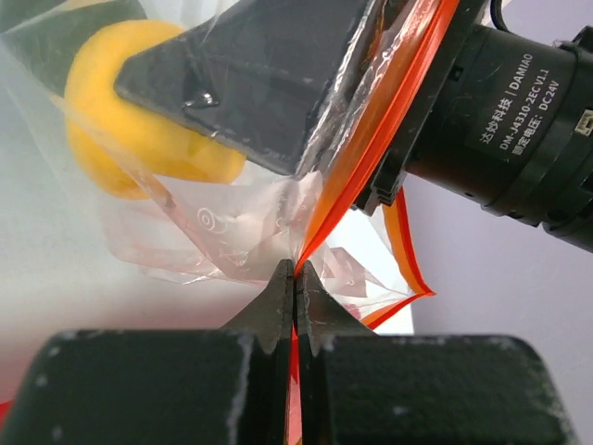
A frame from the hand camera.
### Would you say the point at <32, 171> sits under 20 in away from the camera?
Yes.

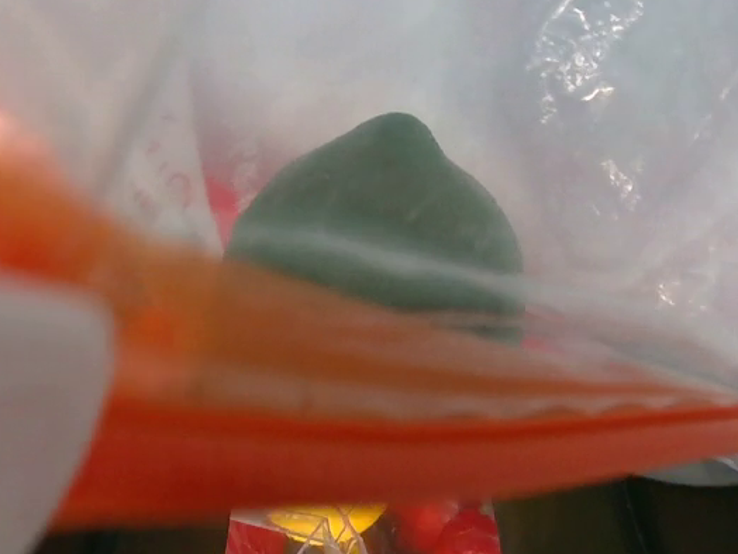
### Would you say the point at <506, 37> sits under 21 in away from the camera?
Yes.

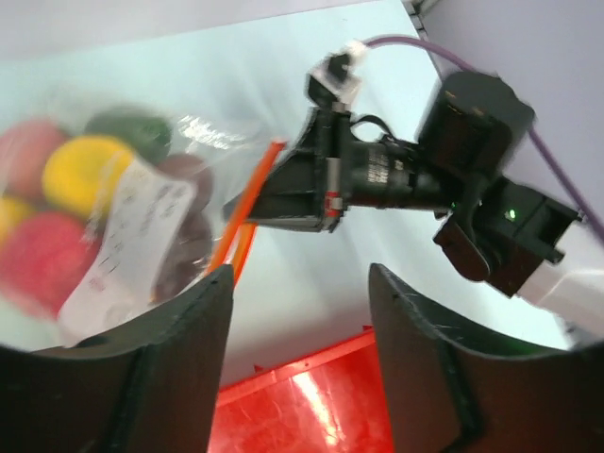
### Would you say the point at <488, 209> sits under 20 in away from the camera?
Yes.

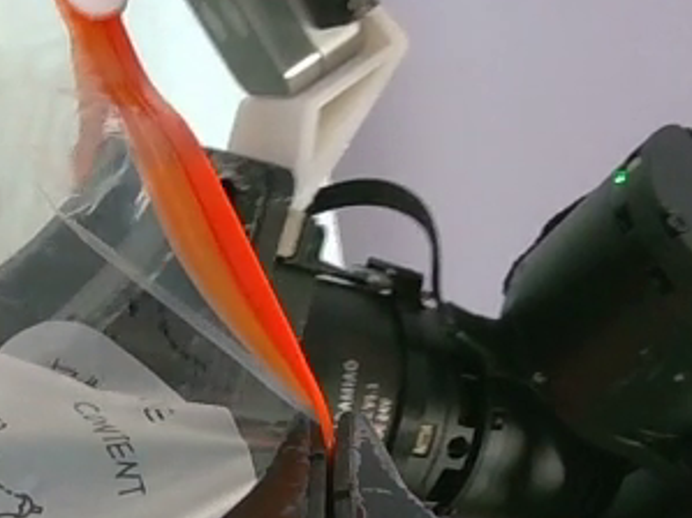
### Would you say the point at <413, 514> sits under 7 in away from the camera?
Yes.

